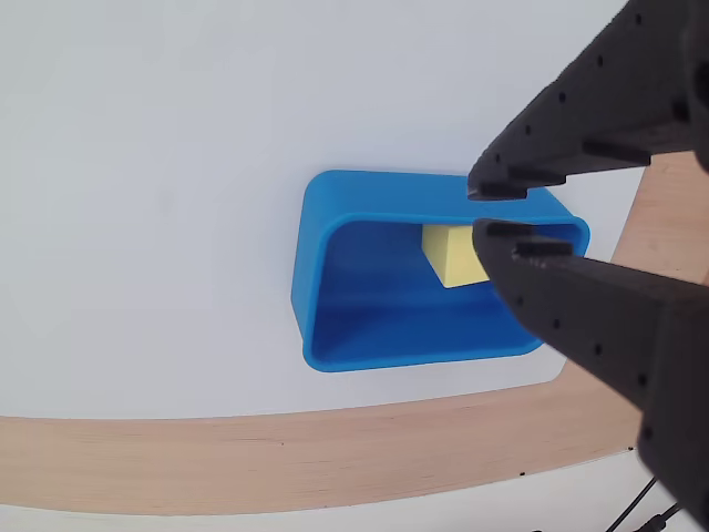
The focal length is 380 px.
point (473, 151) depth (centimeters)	29
